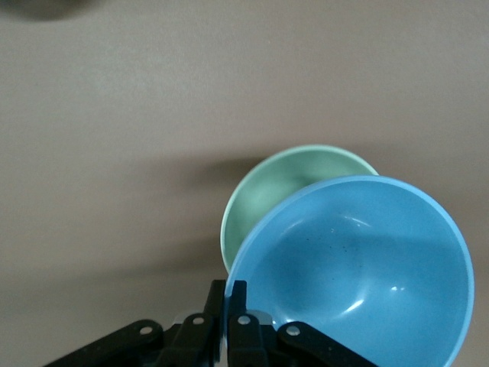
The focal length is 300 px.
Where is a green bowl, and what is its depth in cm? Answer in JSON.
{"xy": [283, 184], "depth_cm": 25.0}
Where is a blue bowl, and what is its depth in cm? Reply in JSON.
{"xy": [359, 267], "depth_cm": 18.2}
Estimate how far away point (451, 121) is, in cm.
27.2
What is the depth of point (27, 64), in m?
0.220
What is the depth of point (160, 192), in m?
0.254
